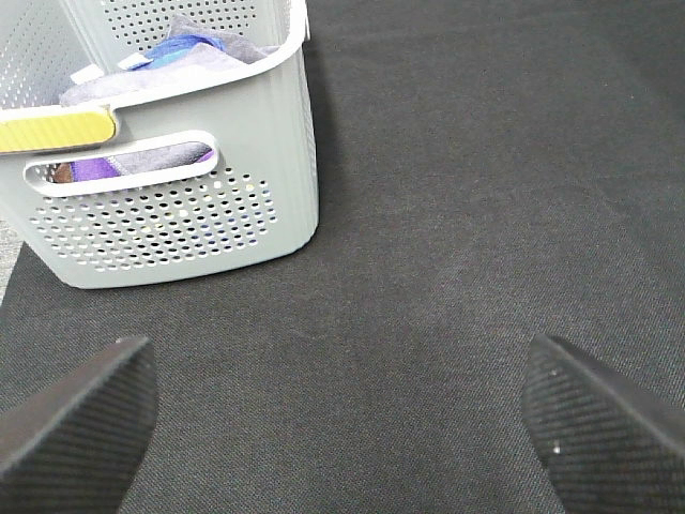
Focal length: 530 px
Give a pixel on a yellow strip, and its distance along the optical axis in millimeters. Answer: column 54, row 130, 293 mm
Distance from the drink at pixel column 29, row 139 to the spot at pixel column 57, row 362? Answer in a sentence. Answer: The camera can't see the drink from here.
